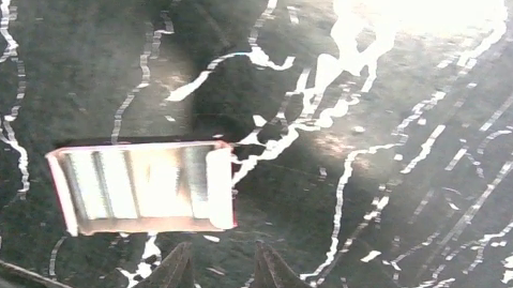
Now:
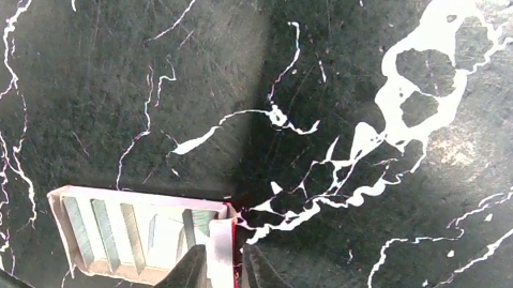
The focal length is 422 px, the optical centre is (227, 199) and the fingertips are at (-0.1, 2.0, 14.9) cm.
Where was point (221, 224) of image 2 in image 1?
[218, 155]
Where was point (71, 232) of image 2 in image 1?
[69, 192]
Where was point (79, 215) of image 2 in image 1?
[78, 174]
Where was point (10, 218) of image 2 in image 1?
out of view
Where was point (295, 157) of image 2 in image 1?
[273, 91]
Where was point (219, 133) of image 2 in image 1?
[210, 77]
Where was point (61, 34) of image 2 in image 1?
out of view
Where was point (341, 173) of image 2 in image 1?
[314, 101]
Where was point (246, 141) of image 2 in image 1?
[233, 82]
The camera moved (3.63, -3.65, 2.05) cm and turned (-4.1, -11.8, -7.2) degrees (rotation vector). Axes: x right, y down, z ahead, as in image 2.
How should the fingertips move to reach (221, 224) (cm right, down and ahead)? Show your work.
Same point in image 1: (218, 155)
Lens distortion: small
Without the rotation = (218, 155) rotated by (4.1, 11.8, 7.2) degrees = (314, 128)
Disparity in y = 128 - 224 = -96 px
Pixels from centre = 128 - 199 = -71 px
Depth = (focal length * move down - pixels from centre * move ahead) / disparity = (422 * (-3.65) - (-71) * 2.05) / (-96) = (-1540.3 - (-145.55)) / (-96) = -1394.75 / (-96) = 14.5 cm
Right of the camera = (x - centre x) * depth / focal length = (221 - 227) * 14.5 / 422 = -0.2 cm
Down from the camera = (y - centre y) * depth / focal length = (224 - 199) * 14.5 / 422 = 0.9 cm
Offset = (right, down, depth) - fingertips = (-0.2, 0.9, 14.5) - (-0.1, 2.0, 14.9) = (-0.1, -1.1, -0.4) cm
Would closing now pinch that exact spot? maybe
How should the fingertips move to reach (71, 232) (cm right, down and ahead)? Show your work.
Same point in image 1: (69, 192)
Lens distortion: small
Without the rotation = (69, 192) rotated by (4.1, 11.8, 7.2) degrees = (165, 149)
Disparity in x = 165 - 71 = 94 px
Pixels from centre = 165 - 227 = -62 px
Depth = (focal length * move right - pixels from centre * move ahead) / disparity = (422 * 3.63 - (-62) * 2.05) / 94 = (1531.86 - (-127.1)) / 94 = 1658.96 / 94 = 17.6 cm
Right of the camera = (x - centre x) * depth / focal length = (71 - 227) * 17.6 / 422 = -6.5 cm
Down from the camera = (y - centre y) * depth / focal length = (232 - 199) * 17.6 / 422 = 1.4 cm
Offset = (right, down, depth) - fingertips = (-6.5, 1.4, 17.6) - (-0.1, 2.0, 14.9) = (-6.4, -0.6, 2.7) cm
Would closing now pinch that exact spot? no
